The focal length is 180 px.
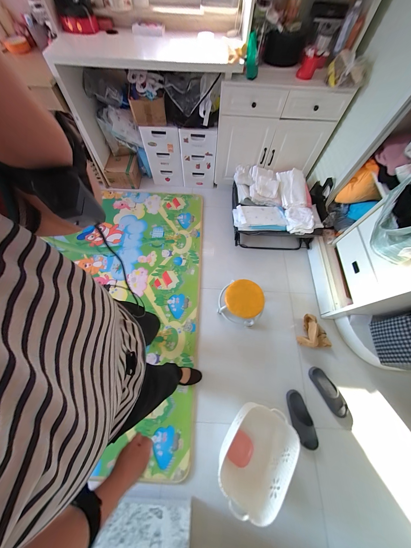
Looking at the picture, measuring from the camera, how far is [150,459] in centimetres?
93.6

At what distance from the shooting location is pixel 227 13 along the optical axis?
3.292 feet

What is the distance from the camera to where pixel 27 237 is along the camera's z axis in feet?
0.604

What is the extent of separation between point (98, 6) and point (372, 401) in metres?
2.747

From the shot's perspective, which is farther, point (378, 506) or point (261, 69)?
point (261, 69)

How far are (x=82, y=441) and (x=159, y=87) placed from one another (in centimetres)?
161.8

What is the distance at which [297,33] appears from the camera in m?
1.043

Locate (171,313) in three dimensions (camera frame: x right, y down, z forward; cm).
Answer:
(-23.4, 27.4, 124.4)

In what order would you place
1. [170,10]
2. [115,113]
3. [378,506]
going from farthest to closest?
[115,113], [170,10], [378,506]

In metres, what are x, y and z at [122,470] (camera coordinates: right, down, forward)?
(-0.165, 0.387, 0.357)

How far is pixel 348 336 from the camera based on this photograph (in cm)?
116.9

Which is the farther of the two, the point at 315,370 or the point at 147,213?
the point at 147,213

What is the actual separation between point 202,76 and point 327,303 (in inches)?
62.35

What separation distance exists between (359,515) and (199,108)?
7.750ft

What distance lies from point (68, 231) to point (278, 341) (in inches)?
49.71

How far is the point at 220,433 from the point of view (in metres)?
0.985

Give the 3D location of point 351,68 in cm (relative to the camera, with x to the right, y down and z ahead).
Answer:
(78.7, -111.2, 97.8)

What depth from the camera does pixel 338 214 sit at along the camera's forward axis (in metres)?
1.335

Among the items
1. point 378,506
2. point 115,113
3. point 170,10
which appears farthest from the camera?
point 115,113

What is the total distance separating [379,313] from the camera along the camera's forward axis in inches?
41.39

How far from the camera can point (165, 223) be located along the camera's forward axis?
155.2 cm

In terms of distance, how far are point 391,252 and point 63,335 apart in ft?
3.956

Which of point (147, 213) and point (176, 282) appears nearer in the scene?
point (176, 282)
